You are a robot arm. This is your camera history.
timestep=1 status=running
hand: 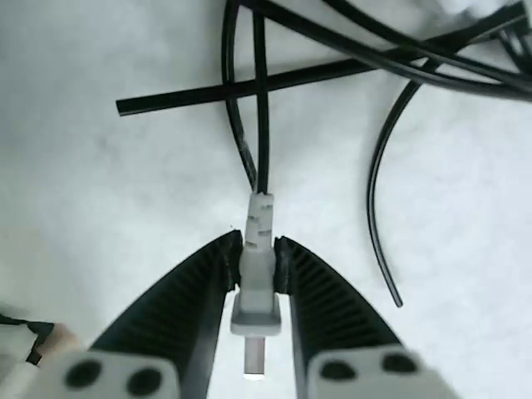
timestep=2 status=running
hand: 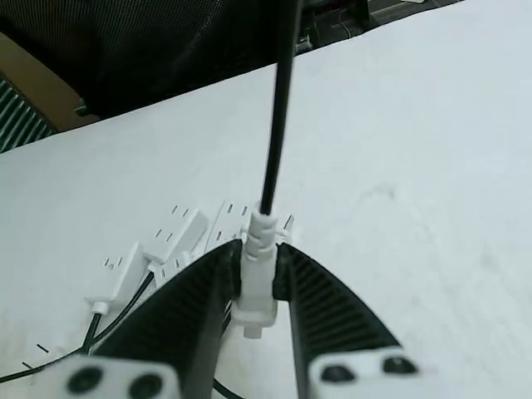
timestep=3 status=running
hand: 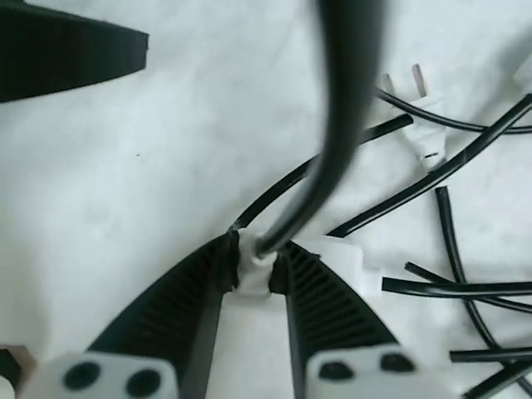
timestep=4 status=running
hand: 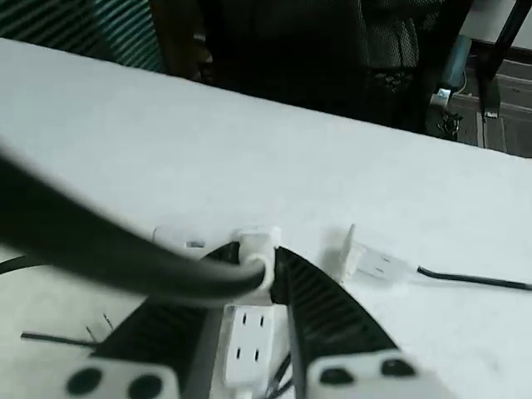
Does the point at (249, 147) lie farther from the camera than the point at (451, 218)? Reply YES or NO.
YES
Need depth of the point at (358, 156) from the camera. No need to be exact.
about 38 cm
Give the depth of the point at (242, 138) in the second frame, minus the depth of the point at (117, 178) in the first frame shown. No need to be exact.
20 cm
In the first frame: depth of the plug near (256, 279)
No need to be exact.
about 12 cm
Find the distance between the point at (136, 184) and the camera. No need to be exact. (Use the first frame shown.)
about 15 cm
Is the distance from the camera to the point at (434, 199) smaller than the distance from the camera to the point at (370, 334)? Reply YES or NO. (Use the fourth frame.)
NO
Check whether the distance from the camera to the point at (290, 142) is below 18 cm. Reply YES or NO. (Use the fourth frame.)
NO
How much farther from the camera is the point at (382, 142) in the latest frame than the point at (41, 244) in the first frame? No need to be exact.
22 cm
